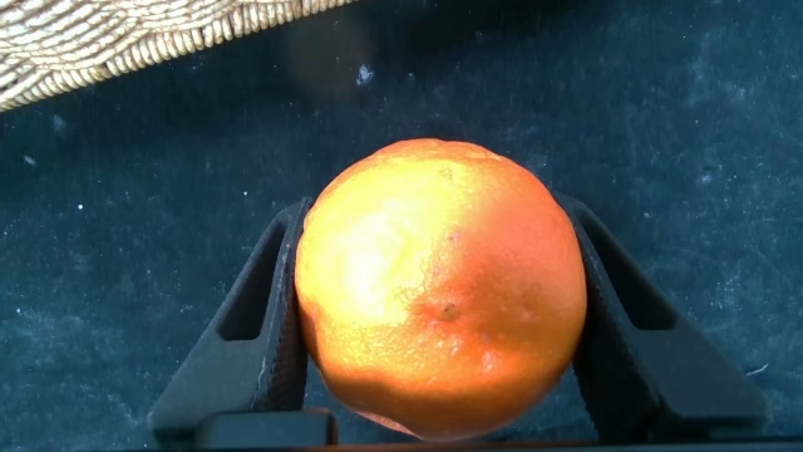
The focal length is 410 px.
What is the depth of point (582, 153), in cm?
13.9
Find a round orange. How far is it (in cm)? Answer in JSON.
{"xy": [442, 276], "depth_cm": 7.3}
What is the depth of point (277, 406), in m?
0.076
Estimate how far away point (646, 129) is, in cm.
13.8
